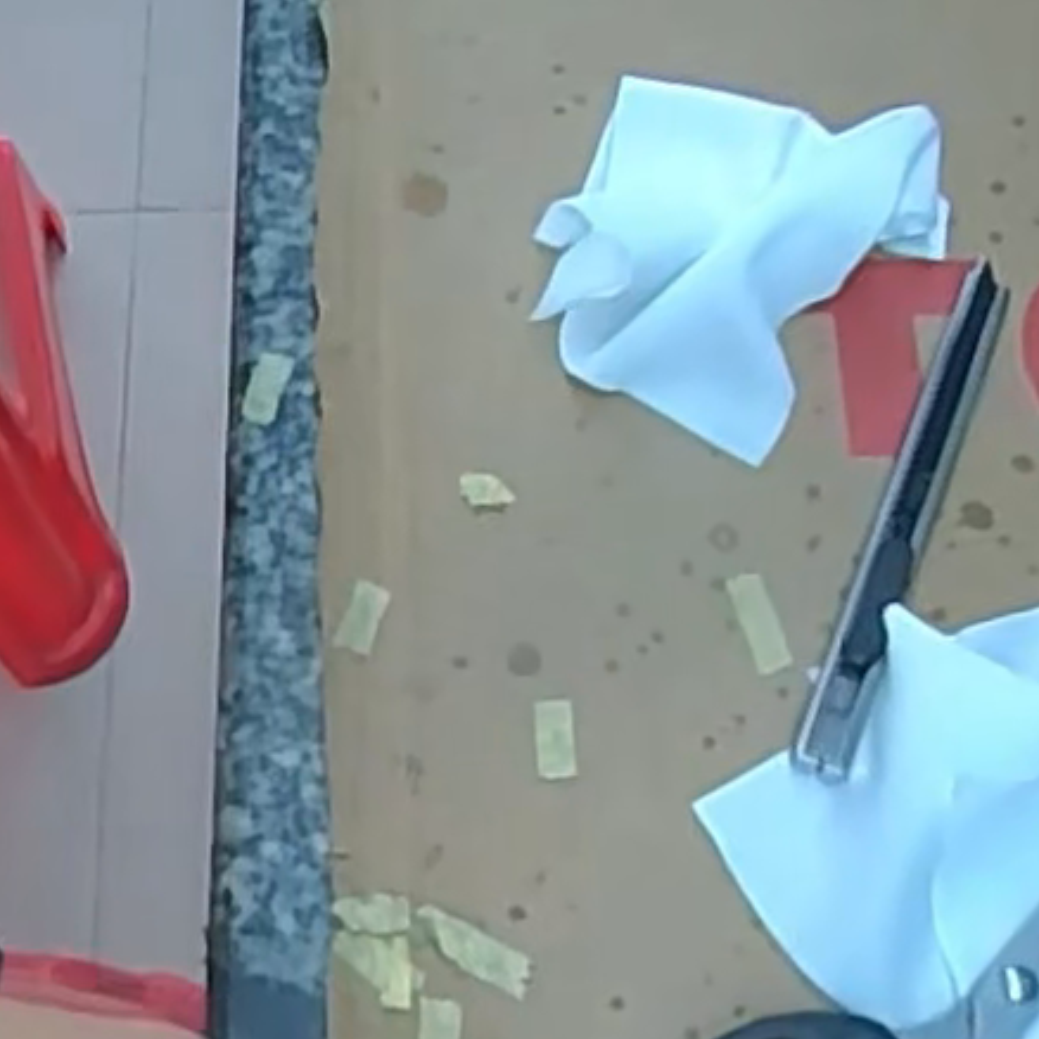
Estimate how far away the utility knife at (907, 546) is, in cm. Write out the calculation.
Edge pixels: (992, 267), (816, 772)
Physical span across the line of sight ≈ 11.3 cm
Span in the image = √((992 − 816)² + (772 − 267)²) = 535 px
Focal length ≈ 1640 px
Depth = focal length × physical span ÷ span in the image = 1640 × 11.3 ÷ 535 = 34.6 cm
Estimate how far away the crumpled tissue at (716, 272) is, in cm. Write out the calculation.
Edge pixels: (534, 238), (948, 238)
Physical span across the line of sight ≈ 9.1 cm
Span in the image = 948 − 534 = 414 px
Depth = focal length × physical span ÷ span in the image = 1640 × 9.1 ÷ 414 = 36.0 cm
